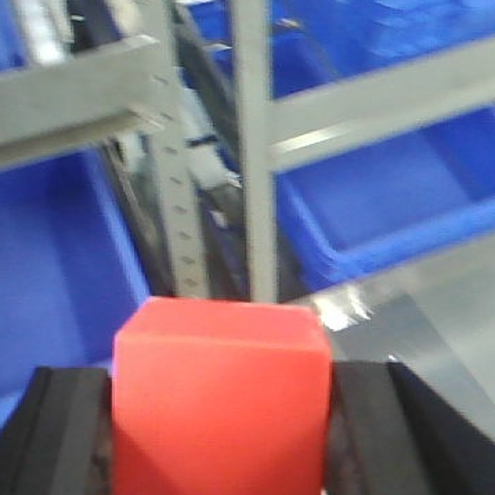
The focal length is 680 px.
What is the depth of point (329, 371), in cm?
10.4
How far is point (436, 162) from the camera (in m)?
1.208
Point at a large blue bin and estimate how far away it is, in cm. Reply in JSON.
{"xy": [3, 275], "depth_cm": 106.6}
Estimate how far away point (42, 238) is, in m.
1.115
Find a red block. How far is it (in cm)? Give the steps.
Position in the image: (221, 383)
Endpoints: (113, 417), (325, 433)
Apparent size = √((325 − 113)² + (433 − 417)²) = 213 px
Real size ≈ 3.2 cm
Distance from the camera = focal length × real size ÷ apparent size = 680 × 3.2 ÷ 213 = 10.2 cm
